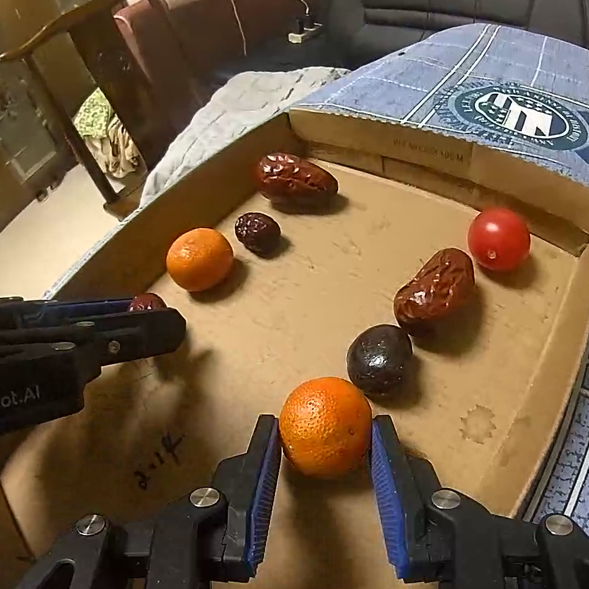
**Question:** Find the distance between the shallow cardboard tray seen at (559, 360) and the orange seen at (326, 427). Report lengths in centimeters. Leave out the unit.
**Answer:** 8.4

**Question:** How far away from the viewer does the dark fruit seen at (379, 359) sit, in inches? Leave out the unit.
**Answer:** 5.0

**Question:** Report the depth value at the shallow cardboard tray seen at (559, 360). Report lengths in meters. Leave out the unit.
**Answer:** 0.115

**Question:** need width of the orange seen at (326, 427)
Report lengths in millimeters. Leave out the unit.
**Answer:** 28

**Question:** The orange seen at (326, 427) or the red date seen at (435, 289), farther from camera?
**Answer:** red date

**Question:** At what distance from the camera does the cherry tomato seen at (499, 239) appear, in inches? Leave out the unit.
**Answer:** 5.7

